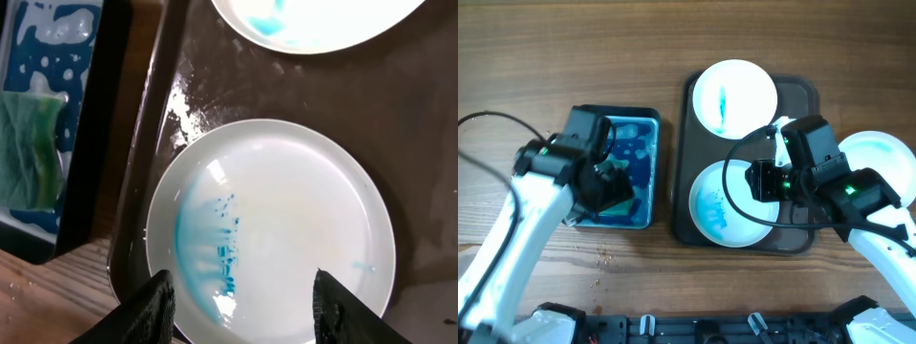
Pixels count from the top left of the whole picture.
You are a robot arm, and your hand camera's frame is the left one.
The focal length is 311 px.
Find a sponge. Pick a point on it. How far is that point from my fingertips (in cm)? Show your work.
Where the fingertips would meet: at (242, 284), depth: about 9.5 cm
Sponge: at (27, 148), depth: about 29.6 cm
Forward = object depth - fingertip depth = 29.6 - 9.5 = 20.1 cm
Right of the fingertips: about -20.8 cm
Down from the fingertips: about -5.6 cm
Distance = sqrt(forward^2 + right^2 + down^2) = sqrt(20.1^2 + (-20.8)^2 + (-5.6)^2) = 29.5 cm
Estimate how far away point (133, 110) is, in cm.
28.9
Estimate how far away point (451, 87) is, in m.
0.204
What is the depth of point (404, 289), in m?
0.210
